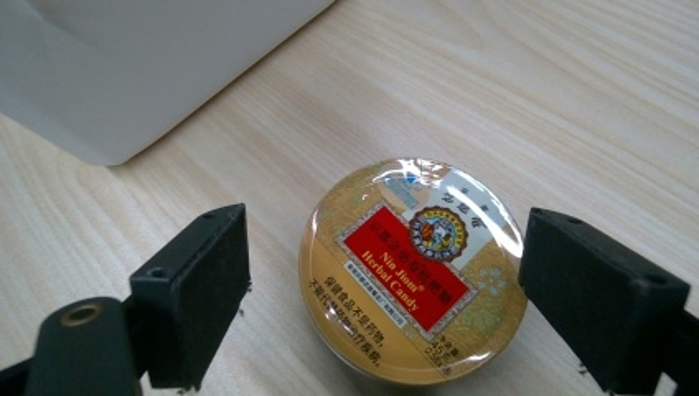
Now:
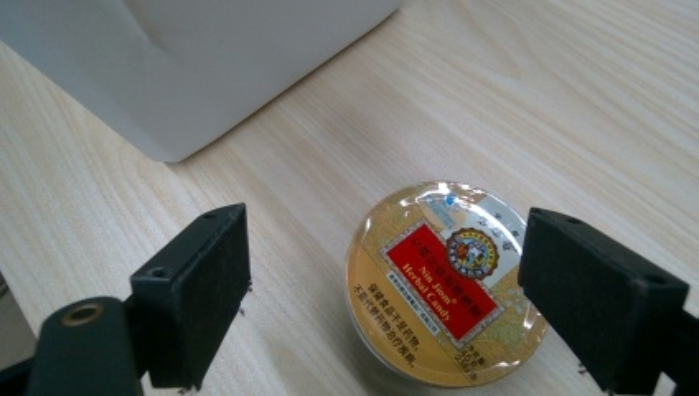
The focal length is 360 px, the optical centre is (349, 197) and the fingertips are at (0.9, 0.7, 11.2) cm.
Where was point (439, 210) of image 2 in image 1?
[399, 189]
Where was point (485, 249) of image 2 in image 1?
[452, 228]
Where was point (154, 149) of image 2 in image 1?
[91, 153]
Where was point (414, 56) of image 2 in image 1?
[370, 35]
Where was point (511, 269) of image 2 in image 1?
[483, 248]
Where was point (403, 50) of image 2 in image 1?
[358, 29]
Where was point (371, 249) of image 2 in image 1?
[326, 239]
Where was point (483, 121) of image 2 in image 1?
[447, 95]
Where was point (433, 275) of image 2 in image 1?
[396, 261]
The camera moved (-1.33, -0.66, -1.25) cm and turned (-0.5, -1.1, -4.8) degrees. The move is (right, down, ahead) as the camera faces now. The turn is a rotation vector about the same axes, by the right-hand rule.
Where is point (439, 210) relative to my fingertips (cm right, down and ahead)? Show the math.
Match in image 1: (399, 189)
Lens distortion: small
With the camera's turn undone = (399, 189) rotated by (0.5, 1.1, 4.8) degrees = (407, 190)
Parallax in x = 407 - 439 = -32 px
Pixels from centre = 407 - 349 = 58 px
Depth = (focal length * move right - pixels from centre * move ahead) / parallax = (360 * (-1.33) - 58 * (-1.25)) / (-32) = (-478.8 - (-72.5)) / (-32) = -406.3 / (-32) = 12.7 cm
Right of the camera = (x - centre x) * depth / focal length = (439 - 349) * 12.7 / 360 = 3.2 cm
Down from the camera = (y - centre y) * depth / focal length = (210 - 197) * 12.7 / 360 = 0.5 cm
Offset = (right, down, depth) - fingertips = (3.2, 0.5, 12.7) - (0.9, 0.7, 11.2) = (2.3, -0.2, 1.5) cm
Between the fingers? maybe
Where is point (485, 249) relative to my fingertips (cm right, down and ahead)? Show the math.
Match in image 1: (452, 228)
Lens distortion: small
With the camera's turn undone = (452, 228) rotated by (0.5, 1.1, 4.8) degrees = (457, 234)
Parallax in x = 457 - 485 = -28 px
Pixels from centre = 457 - 349 = 108 px
Depth = (focal length * move right - pixels from centre * move ahead) / parallax = (360 * (-1.33) - 108 * (-1.25)) / (-28) = (-478.8 - (-135)) / (-28) = -343.8 / (-28) = 12.3 cm
Right of the camera = (x - centre x) * depth / focal length = (485 - 349) * 12.3 / 360 = 4.6 cm
Down from the camera = (y - centre y) * depth / focal length = (249 - 197) * 12.3 / 360 = 1.8 cm
Offset = (right, down, depth) - fingertips = (4.6, 1.8, 12.3) - (0.9, 0.7, 11.2) = (3.7, 1.1, 1.1) cm
Between the fingers? maybe
